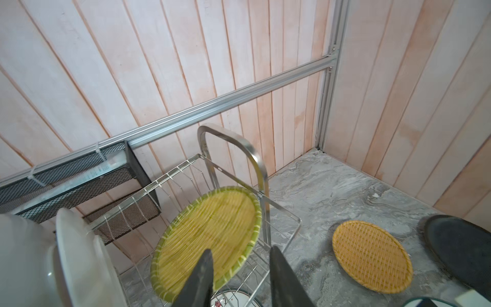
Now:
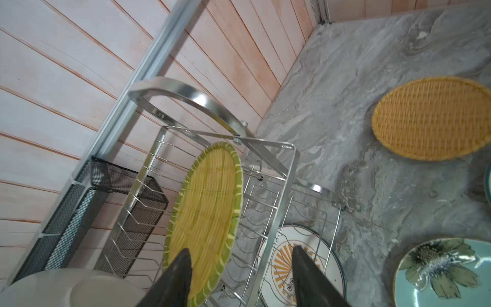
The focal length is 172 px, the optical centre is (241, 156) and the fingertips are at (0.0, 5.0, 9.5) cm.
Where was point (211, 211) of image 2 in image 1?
[217, 235]
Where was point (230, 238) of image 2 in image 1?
[242, 258]
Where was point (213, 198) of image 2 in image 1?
[222, 225]
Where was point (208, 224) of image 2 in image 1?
[211, 244]
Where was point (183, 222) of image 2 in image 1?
[182, 232]
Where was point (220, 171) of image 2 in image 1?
[235, 208]
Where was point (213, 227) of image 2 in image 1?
[218, 248]
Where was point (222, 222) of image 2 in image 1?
[229, 246]
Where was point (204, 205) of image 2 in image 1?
[210, 228]
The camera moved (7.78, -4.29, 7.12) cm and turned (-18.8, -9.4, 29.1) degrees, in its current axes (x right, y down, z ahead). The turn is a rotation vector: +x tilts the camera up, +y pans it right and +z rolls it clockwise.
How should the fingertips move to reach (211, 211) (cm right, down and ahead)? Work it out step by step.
Match in image 1: (217, 235)
Lens distortion: small
With the camera's turn undone = (217, 235) rotated by (18.8, 9.4, -29.1) degrees = (270, 171)
Shift in x = 270 - 211 = 59 px
Pixels from centre = 270 - 241 = 29 px
Depth = (focal length * move right - pixels from centre * move ahead) / shift = (172 * 7.78 - 29 * 7.12) / 59 = (1338.16 - 206.48) / 59 = 1131.68 / 59 = 19.2 cm
Right of the camera: about -3.3 cm
Down from the camera: about 5.7 cm
From the fingertips = (right, down, depth) - fingertips = (-3.3, 5.7, 19.2) - (0.0, 5.0, 9.5) = (-3.3, 0.7, 9.7) cm
Between the fingers? no
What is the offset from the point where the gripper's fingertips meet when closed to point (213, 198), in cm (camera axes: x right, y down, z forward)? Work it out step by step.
Match in image 1: (222, 225)
Lens distortion: small
With the camera's turn undone = (222, 225) rotated by (18.8, 9.4, -29.1) degrees = (270, 161)
Shift in x = 270 - 213 = 57 px
Pixels from centre = 270 - 241 = 29 px
Depth = (focal length * move right - pixels from centre * move ahead) / shift = (172 * 7.78 - 29 * 7.12) / 57 = (1338.16 - 206.48) / 57 = 1131.68 / 57 = 19.9 cm
Right of the camera: about -3.2 cm
Down from the camera: about 4.4 cm
From the fingertips = (right, down, depth) - fingertips = (-3.2, 4.4, 19.9) - (0.0, 5.0, 9.5) = (-3.2, -0.6, 10.4) cm
Between the fingers? no
